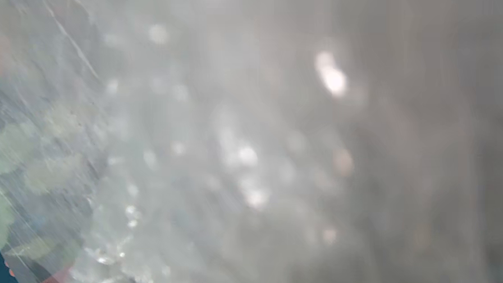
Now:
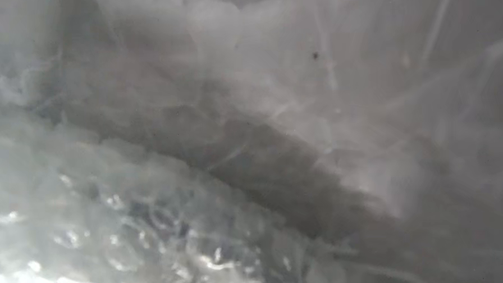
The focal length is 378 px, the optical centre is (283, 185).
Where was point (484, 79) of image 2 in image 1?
out of view
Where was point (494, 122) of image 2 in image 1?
out of view
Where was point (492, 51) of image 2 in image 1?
out of view
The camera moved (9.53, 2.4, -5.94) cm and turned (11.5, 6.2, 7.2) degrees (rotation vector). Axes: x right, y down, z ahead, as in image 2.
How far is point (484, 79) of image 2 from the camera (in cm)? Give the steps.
Same point in image 1: out of view, so can't triangulate
Depth by eye ~ 6.0 cm
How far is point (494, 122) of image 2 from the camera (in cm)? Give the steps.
Same point in image 1: out of view, so can't triangulate
Depth by eye ~ 6.1 cm
